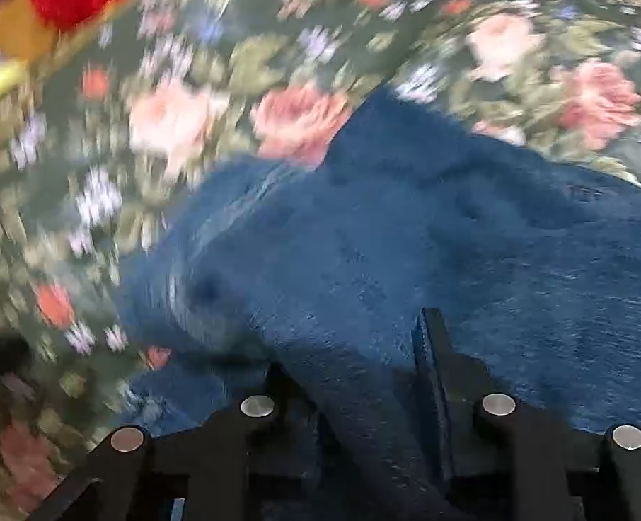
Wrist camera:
If you measured from the camera, would the surface at <128, 71> or the surface at <449, 122> be closer? surface at <449, 122>
Depth of the surface at <337, 95> from the viewer in centimeters? Digits only. 25
Give me the range from the camera to the surface at <79, 363>. [centimeters] Digits only. 20
Which is at a greater distance from the camera, the surface at <127, 372> or the surface at <472, 7>? surface at <472, 7>
Please tell me the depth of the surface at <543, 14> as seen from the camera. [centimeters] Digits only. 22
How far off is the surface at <79, 363> from the surface at <127, 372> in centimeters? Digits only. 3
